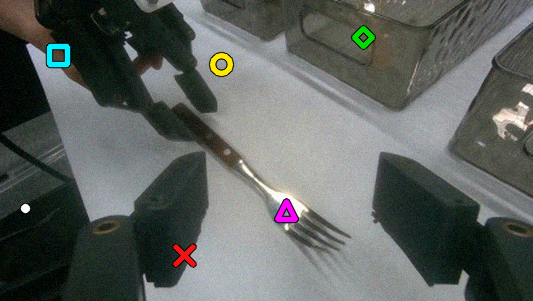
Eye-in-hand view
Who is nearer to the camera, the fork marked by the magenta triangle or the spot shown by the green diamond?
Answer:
fork marked by the magenta triangle
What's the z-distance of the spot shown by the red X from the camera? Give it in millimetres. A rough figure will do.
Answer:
76
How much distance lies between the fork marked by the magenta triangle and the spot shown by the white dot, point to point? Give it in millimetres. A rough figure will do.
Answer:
420
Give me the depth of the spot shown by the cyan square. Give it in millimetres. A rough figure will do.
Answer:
174
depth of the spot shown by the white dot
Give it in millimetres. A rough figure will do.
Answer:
397
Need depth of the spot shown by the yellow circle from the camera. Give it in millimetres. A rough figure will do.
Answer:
319
